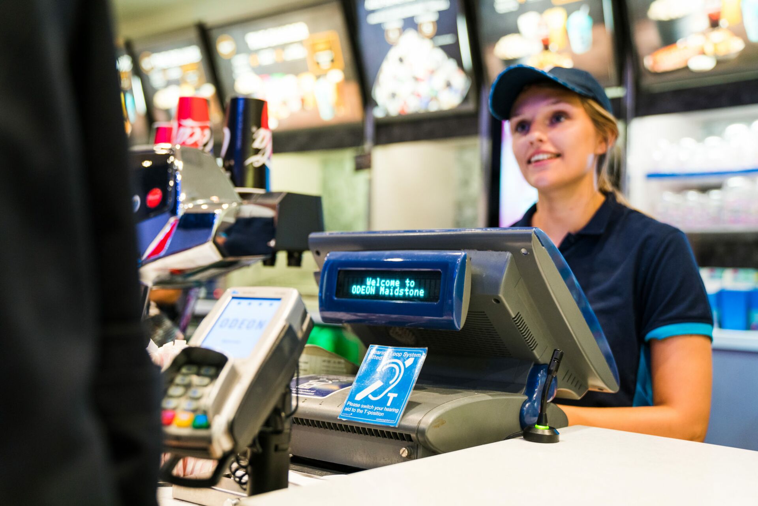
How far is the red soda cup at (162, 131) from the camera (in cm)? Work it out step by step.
Opposite edges: (163, 121), (163, 143)
True size: about 4.1 cm
Apparent size = 143 - 121 = 22 px
Focal length: about 700 px
Depth = focal length * true size / apparent size = 700 * 4.1 / 22 = 130.5 cm
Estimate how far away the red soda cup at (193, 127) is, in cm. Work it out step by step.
Opposite edges: (193, 96), (193, 147)
True size: about 9.5 cm
Apparent size = 147 - 96 = 51 px
Depth = focal length * true size / apparent size = 700 * 9.5 / 51 = 130.4 cm
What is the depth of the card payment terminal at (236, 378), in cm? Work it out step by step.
Opposite edges: (247, 286), (215, 485)
True size: about 18.2 cm
Apparent size = sqrt((247 - 215)^2 + (485 - 286)^2) = 202 px
Depth = focal length * true size / apparent size = 700 * 18.2 / 202 = 63.1 cm
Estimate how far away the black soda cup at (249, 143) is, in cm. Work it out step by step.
Opposite edges: (251, 98), (243, 187)
True size: about 16.4 cm
Apparent size = sqrt((251 - 243)^2 + (187 - 98)^2) = 89 px
Depth = focal length * true size / apparent size = 700 * 16.4 / 89 = 129.0 cm
